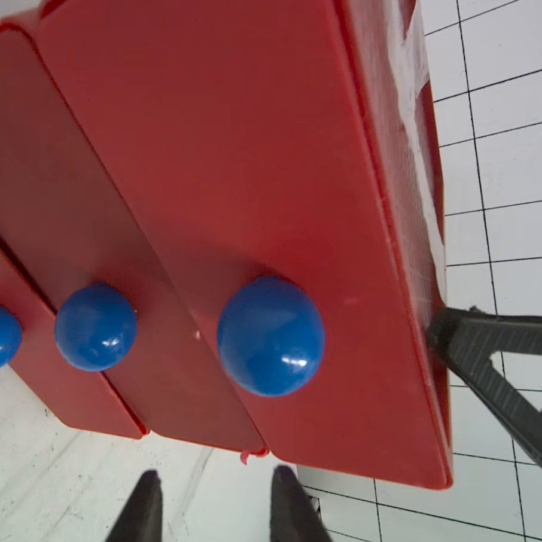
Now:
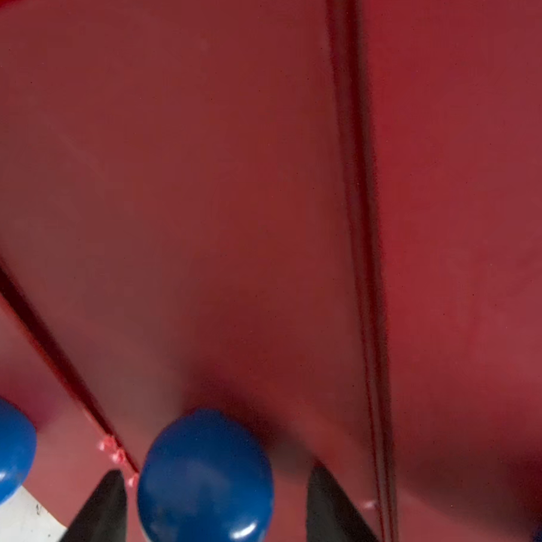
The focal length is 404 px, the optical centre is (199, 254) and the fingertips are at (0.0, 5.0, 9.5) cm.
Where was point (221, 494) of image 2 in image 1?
[97, 321]
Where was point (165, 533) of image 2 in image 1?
[66, 344]
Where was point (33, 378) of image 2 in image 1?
[15, 288]
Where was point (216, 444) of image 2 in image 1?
[94, 295]
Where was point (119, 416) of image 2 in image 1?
[58, 301]
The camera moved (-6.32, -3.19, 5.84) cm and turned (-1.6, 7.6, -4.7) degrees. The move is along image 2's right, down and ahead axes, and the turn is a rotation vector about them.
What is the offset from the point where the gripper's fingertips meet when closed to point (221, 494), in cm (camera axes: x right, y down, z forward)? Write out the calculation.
Same point in image 1: (97, 321)
Lens distortion: small
Corrected for the turn = (97, 321) rotated by (1.6, -7.6, 4.7) degrees = (33, 301)
Disparity in y = 301 - 494 = -193 px
Pixels from centre = 301 - 254 = 47 px
Depth = (focal length × move down - pixels from centre × move ahead) / disparity = (404 × (-3.19) - 47 × 5.84) / (-193) = (-1288.76 - 274.48) / (-193) = -1563.24 / (-193) = 8.1 cm
Right of the camera ≈ 0.4 cm
Down from the camera ≈ 4.5 cm
Offset = (right, down, depth) - fingertips = (0.4, 4.5, 8.1) - (0.0, 5.0, 9.5) = (0.4, -0.5, -1.4) cm
Is that point where the fingertips would close? maybe
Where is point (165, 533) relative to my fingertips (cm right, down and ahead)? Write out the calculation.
Same point in image 1: (66, 344)
Lens distortion: small
Corrected for the turn = (66, 344) rotated by (1.6, -7.6, 4.7) degrees = (-2, 323)
Disparity in y = 323 - 533 = -210 px
Pixels from centre = 323 - 254 = 69 px
Depth = (focal length × move down - pixels from centre × move ahead) / disparity = (404 × (-3.19) - 69 × 5.84) / (-210) = (-1288.76 - 402.96) / (-210) = -1691.72 / (-210) = 8.1 cm
Right of the camera ≈ -0.7 cm
Down from the camera ≈ 5.2 cm
Offset = (right, down, depth) - fingertips = (-0.7, 5.2, 8.1) - (0.0, 5.0, 9.5) = (-0.7, 0.2, -1.4) cm
Is that point where the fingertips would close? yes
